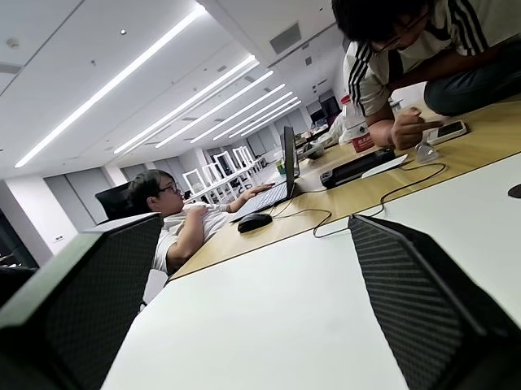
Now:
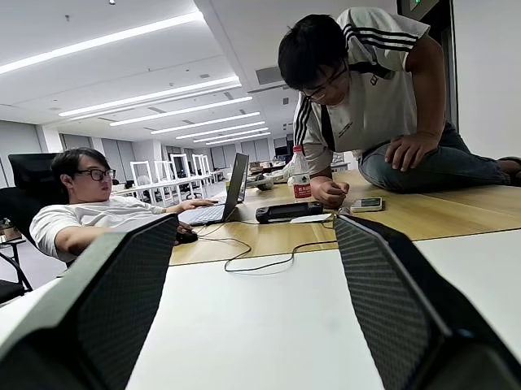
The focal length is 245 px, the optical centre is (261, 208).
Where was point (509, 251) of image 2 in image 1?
out of view
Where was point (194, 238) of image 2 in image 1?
[268, 220]
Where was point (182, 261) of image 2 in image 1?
[269, 240]
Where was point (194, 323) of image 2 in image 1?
[310, 287]
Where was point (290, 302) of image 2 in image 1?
hidden
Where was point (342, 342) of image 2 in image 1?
[488, 269]
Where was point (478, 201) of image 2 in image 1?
out of view
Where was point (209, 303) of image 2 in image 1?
[316, 268]
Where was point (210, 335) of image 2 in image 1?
[332, 294]
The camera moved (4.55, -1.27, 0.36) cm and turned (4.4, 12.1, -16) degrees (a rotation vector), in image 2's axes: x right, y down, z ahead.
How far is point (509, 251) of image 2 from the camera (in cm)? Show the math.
Same point in image 1: out of view, so can't triangulate
Depth ≈ 34.2 cm
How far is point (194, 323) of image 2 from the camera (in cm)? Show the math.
Same point in image 1: (310, 287)
Lens distortion: small
Without the rotation = (310, 287) rotated by (-4.4, -12.1, 16) degrees = (232, 311)
Disparity in x = 232 − 194 = 38 px
Pixels from centre = 232 − 261 = -29 px
Depth = (focal length × move right − pixels from centre × move ahead) / disparity = (245 × 4.55 − (-29) × 0.36) / 38 = (1114.75 − (-10.44)) / 38 = 1125.19 / 38 = 29.6 cm
